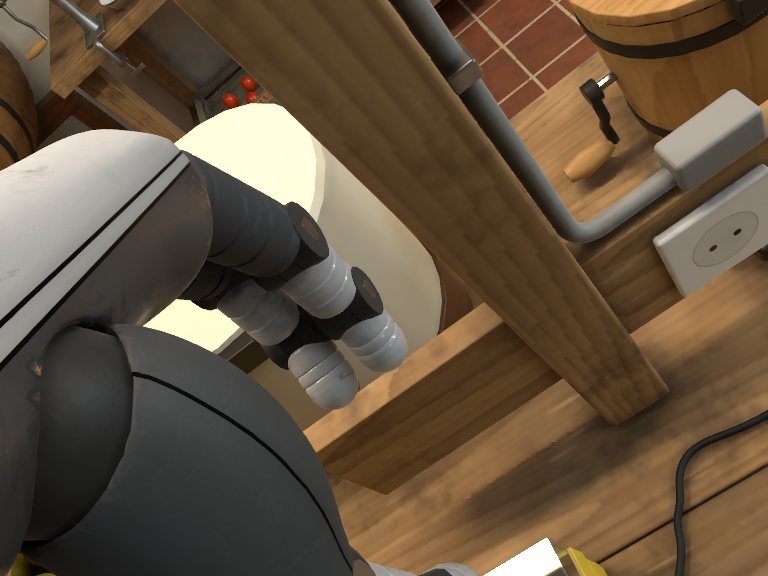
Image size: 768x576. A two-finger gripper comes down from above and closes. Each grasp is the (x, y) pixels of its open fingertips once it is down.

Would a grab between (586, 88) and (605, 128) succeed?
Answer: Yes

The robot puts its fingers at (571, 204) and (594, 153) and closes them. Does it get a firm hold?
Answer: No

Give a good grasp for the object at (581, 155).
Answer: [[578, 120], [614, 88]]

